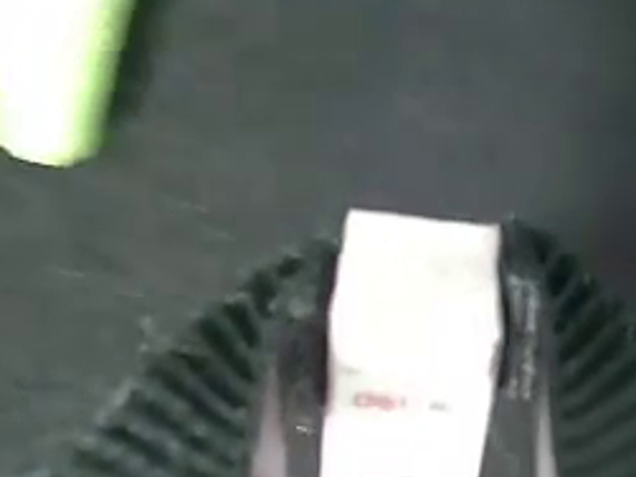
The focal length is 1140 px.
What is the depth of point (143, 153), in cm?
17.6
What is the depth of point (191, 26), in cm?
16.6
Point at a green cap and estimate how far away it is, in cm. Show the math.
Position in the image: (49, 79)
Edges: (9, 17), (122, 44)
Apparent size = sqrt((122 - 9)^2 + (44 - 17)^2) = 116 px
Actual size: about 1.6 cm
Depth = focal length * actual size / apparent size = 1140 * 1.6 / 116 = 15.7 cm
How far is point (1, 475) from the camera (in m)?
0.204
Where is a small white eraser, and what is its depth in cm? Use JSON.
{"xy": [414, 320], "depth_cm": 12.2}
